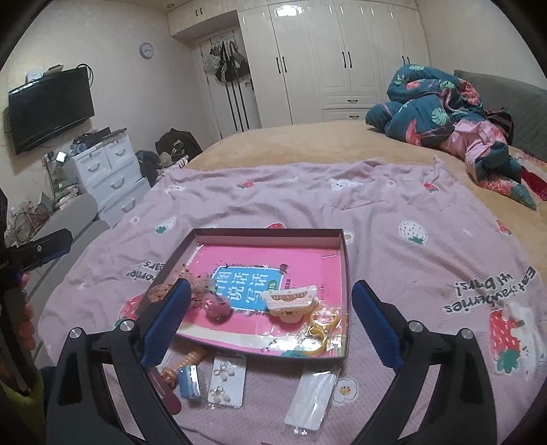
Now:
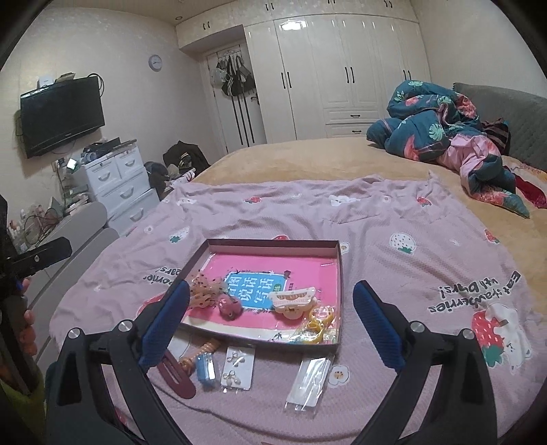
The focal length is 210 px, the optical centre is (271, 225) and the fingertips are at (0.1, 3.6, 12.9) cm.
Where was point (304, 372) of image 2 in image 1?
[304, 389]
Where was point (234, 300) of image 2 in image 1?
[221, 301]
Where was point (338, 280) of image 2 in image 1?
[344, 276]
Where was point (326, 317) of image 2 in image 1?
[330, 321]
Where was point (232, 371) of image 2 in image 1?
[220, 387]
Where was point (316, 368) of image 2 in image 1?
[319, 383]
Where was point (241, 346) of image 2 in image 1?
[230, 356]
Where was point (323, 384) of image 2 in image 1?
[328, 402]
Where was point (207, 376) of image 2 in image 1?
[191, 392]
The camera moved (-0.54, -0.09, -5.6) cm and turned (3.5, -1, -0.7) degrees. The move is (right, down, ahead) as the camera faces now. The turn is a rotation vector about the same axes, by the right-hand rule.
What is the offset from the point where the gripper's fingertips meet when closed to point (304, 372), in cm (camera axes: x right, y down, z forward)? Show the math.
Same point in image 1: (304, 389)
Lens distortion: too large to triangulate
Depth ≈ 21.9 cm
Right of the camera ≈ 4.2 cm
Down from the camera ≈ 19.0 cm
From the fingertips = (right, down, depth) - fingertips = (4.2, 19.0, 21.9) - (0.1, 3.6, 12.9) = (4.1, 15.4, 9.0) cm
Between the fingers? no
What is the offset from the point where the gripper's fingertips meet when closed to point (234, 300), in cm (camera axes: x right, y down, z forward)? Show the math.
Same point in image 1: (221, 301)
Lens distortion: small
Corrected for the turn = (221, 301) rotated by (-3.5, 1, 0.7) degrees = (223, 315)
Parallax in y = 315 - 300 = 15 px
Pixels from centre = 315 - 225 = 90 px
Depth = (focal length × move down - pixels from centre × move ahead) / parallax = (210 × (-0.09) - 90 × (-5.6)) / 15 = (-18.9 - (-504)) / 15 = 485.1 / 15 = 32.3 cm
Right of the camera ≈ -6.1 cm
Down from the camera ≈ 12.2 cm
From the fingertips = (right, down, depth) - fingertips = (-6.1, 12.2, 32.3) - (0.1, 3.6, 12.9) = (-6.2, 8.6, 19.4) cm
Between the fingers? no
